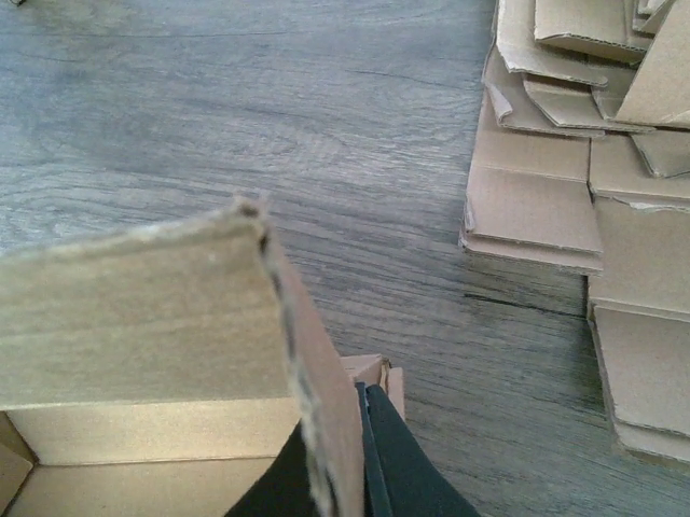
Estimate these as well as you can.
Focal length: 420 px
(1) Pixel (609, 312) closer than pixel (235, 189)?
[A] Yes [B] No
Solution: [A]
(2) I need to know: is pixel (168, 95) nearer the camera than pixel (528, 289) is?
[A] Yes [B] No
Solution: [B]
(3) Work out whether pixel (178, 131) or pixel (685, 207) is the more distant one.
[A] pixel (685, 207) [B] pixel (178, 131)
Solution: [B]
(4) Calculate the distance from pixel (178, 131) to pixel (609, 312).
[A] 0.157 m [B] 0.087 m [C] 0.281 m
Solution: [C]
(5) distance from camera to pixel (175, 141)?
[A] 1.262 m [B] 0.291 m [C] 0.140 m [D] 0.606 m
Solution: [B]
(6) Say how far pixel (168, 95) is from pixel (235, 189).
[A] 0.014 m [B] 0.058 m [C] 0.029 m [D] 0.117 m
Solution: [D]
